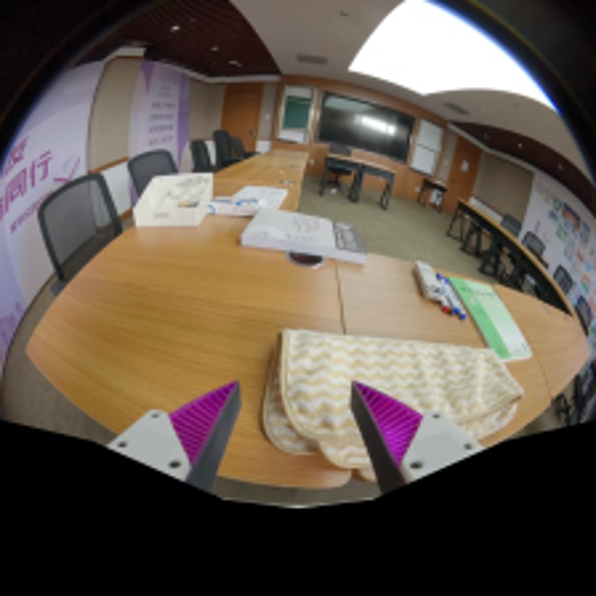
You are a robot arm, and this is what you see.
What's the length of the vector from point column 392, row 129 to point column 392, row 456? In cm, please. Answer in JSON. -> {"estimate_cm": 613.4}
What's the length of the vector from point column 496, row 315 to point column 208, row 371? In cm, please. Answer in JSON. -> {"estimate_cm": 63.8}
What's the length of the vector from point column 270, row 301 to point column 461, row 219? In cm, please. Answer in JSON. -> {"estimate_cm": 484.5}
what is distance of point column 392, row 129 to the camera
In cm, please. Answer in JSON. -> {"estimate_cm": 409.8}
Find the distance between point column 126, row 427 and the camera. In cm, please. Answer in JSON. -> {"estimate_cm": 17.3}
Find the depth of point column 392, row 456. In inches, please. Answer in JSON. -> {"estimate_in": 2.7}
